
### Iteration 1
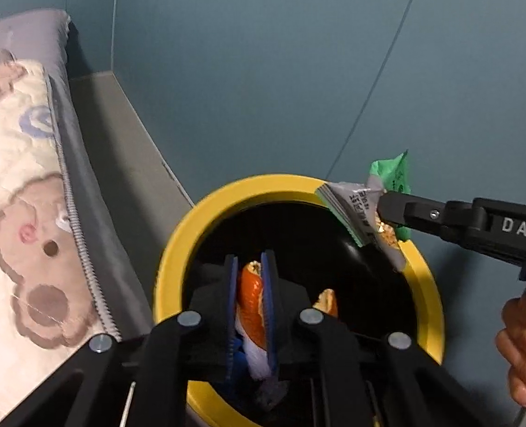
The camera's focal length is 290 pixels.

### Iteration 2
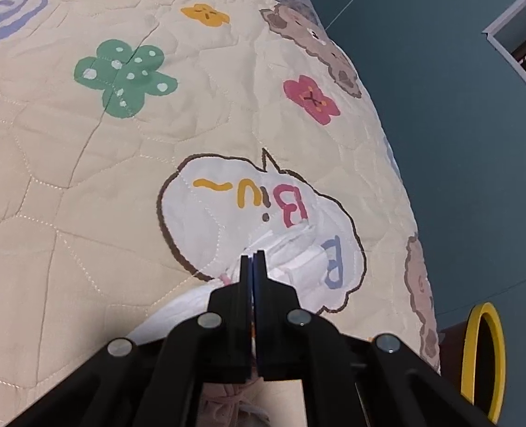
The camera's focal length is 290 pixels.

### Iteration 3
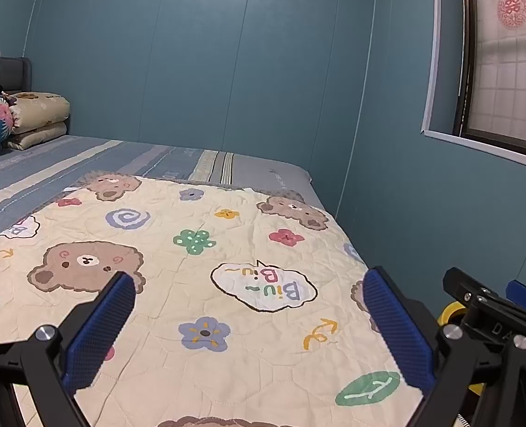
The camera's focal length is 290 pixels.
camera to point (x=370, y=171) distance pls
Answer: Looks like 60.9 inches.
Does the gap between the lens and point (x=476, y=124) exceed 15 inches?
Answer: yes
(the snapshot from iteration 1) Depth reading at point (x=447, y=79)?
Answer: Roughly 9.9 inches from the viewpoint.
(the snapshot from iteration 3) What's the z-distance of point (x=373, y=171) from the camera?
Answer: It's roughly 59.3 inches from the lens.
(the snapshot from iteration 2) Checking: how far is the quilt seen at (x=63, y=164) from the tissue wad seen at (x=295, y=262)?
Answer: It's about 6.9 inches.
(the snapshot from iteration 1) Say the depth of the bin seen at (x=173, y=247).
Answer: The camera is 8.4 inches from the bin seen at (x=173, y=247).
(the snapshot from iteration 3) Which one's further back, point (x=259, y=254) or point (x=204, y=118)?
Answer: Farther: point (x=204, y=118)
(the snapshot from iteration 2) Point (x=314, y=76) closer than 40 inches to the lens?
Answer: yes
